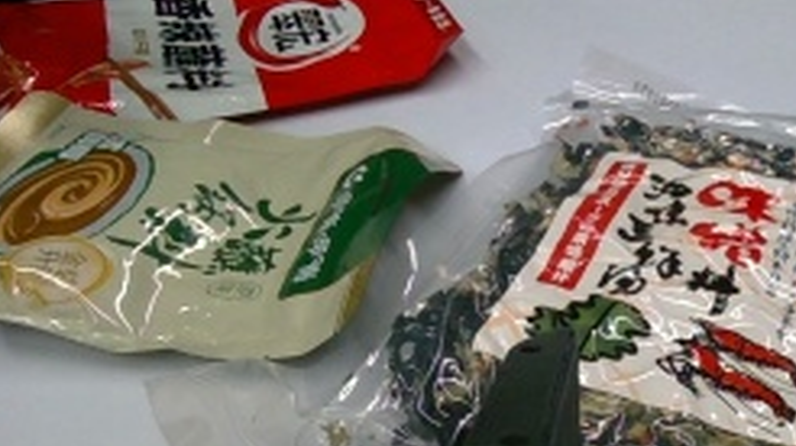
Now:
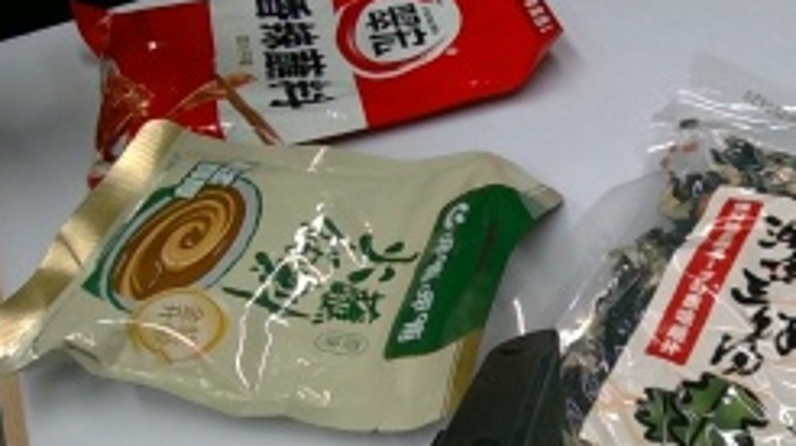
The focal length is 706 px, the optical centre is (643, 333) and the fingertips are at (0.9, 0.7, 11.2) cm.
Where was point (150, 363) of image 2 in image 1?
[23, 306]
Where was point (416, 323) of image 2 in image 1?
[311, 265]
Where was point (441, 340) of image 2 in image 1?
[335, 276]
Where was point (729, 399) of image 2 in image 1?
[614, 314]
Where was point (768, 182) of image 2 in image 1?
[653, 150]
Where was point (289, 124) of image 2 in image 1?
[186, 104]
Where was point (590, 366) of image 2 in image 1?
[483, 290]
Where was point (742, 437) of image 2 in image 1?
[627, 345]
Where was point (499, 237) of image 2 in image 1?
[395, 191]
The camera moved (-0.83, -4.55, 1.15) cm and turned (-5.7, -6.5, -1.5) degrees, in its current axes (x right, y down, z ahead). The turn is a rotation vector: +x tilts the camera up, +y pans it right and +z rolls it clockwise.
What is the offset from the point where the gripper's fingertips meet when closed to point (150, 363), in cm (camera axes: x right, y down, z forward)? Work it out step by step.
Same point in image 1: (23, 306)
Lens distortion: small
Without the rotation = (23, 306) rotated by (5.7, 6.5, 1.5) degrees = (149, 226)
Shift in y = 226 − 363 = -137 px
Pixels from centre = 226 − 333 = -107 px
Depth = (focal length × move down − pixels from centre × move ahead) ÷ shift = (706 × (-4.55) − (-107) × 1.15) ÷ (-137) = (-3212.3 − (-123.05)) ÷ (-137) = -3089.25 ÷ (-137) = 22.5 cm
Right of the camera = (x − centre x) × depth ÷ focal length = (150 − 643) × 22.5 ÷ 706 = -15.7 cm
Down from the camera = (y − centre y) × depth ÷ focal length = (363 − 333) × 22.5 ÷ 706 = 1.0 cm
From the fingertips = (right, down, depth) − fingertips = (-15.7, 1.0, 22.5) − (0.9, 0.7, 11.2) = (-16.6, 0.3, 11.3) cm
Between the fingers? no
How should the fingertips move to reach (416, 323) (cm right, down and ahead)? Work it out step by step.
Same point in image 1: (311, 265)
Lens distortion: small
Without the rotation = (311, 265) rotated by (5.7, 6.5, 1.5) degrees = (403, 190)
Shift in y = 190 − 323 = -133 px
Pixels from centre = 190 − 333 = -143 px
Depth = (focal length × move down − pixels from centre × move ahead) ÷ shift = (706 × (-4.55) − (-143) × 1.15) ÷ (-133) = (-3212.3 − (-164.45)) ÷ (-133) = -3047.85 ÷ (-133) = 22.9 cm
Right of the camera = (x − centre x) × depth ÷ focal length = (416 − 643) × 22.9 ÷ 706 = -7.4 cm
Down from the camera = (y − centre y) × depth ÷ focal length = (323 − 333) × 22.9 ÷ 706 = -0.3 cm
From the fingertips = (right, down, depth) − fingertips = (-7.4, -0.3, 22.9) − (0.9, 0.7, 11.2) = (-8.3, -1.0, 11.7) cm
Between the fingers? no
